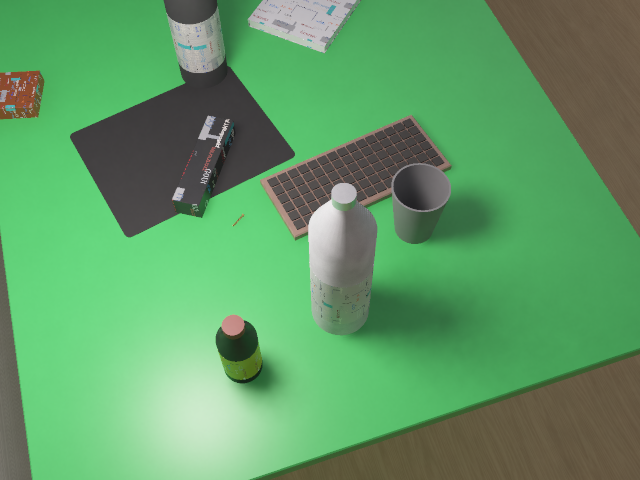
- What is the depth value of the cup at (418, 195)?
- 3.9 feet
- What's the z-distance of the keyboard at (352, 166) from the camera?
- 4.2 feet
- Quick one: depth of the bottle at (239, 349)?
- 3.3 feet
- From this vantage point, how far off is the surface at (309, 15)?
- 4.8 feet
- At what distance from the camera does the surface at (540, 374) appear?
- 3.6 feet
